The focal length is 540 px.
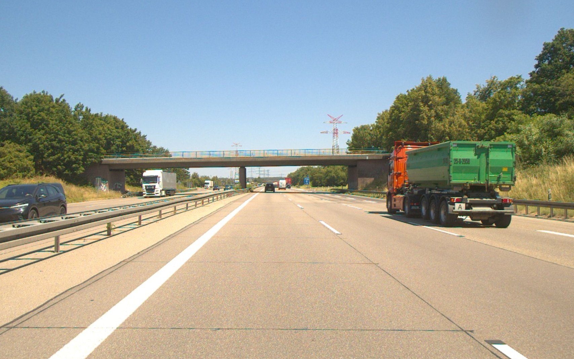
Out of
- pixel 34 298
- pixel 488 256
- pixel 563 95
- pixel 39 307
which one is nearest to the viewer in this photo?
pixel 39 307

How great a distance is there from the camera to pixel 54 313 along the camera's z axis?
6.33 meters

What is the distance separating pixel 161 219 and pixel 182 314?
17.8 m

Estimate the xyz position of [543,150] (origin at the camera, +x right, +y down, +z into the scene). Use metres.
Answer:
(19.30, -2.10, 40.91)

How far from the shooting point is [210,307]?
6752 millimetres

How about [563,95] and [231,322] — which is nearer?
[231,322]

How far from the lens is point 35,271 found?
9.35 metres

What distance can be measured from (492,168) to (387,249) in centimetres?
842

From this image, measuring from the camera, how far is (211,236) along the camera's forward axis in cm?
1568

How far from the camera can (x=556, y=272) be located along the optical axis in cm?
979

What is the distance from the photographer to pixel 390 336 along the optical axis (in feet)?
18.2

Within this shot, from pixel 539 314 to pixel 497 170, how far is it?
45.8 feet

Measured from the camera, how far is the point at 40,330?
5643mm

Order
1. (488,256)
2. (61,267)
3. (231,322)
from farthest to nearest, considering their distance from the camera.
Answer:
1. (488,256)
2. (61,267)
3. (231,322)

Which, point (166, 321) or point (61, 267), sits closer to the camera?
point (166, 321)

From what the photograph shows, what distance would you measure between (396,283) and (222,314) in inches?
129

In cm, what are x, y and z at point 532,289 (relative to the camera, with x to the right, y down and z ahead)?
(363, 155, 805)

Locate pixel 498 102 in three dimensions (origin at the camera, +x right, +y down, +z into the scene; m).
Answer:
(28.39, -9.81, 73.23)

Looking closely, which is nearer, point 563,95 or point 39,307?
point 39,307

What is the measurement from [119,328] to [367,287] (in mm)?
3851

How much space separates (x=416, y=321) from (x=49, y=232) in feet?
25.1

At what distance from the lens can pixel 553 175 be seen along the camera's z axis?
33.4 metres

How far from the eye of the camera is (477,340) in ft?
18.0
